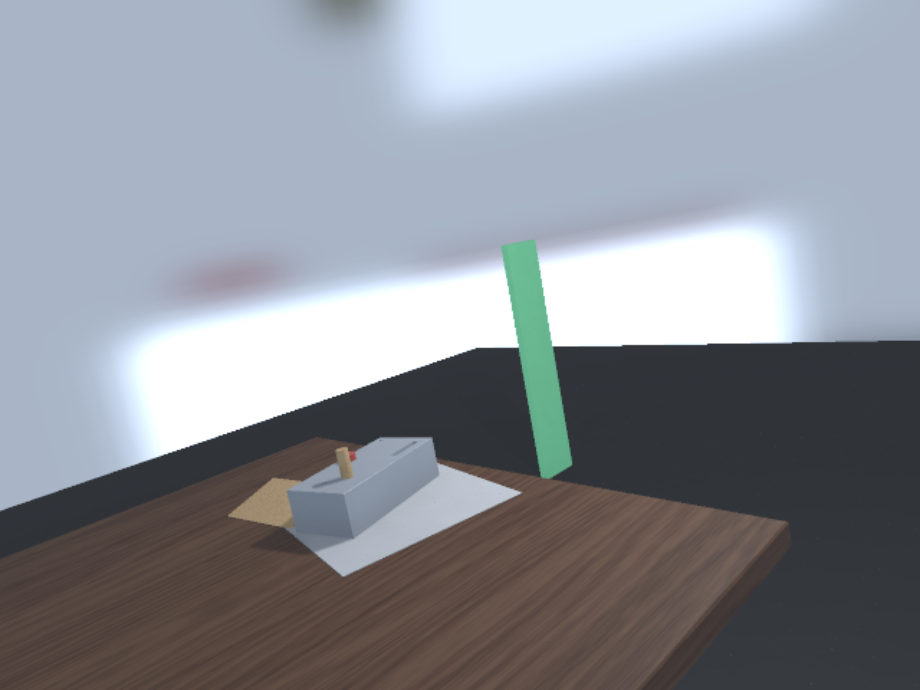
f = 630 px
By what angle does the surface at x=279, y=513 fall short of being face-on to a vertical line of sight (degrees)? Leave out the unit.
14
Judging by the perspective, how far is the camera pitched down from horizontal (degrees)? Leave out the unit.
9
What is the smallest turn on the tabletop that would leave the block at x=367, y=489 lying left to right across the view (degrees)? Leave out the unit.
59
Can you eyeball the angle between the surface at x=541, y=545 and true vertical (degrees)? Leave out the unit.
90
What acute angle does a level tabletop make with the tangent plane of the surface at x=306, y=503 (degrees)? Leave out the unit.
90
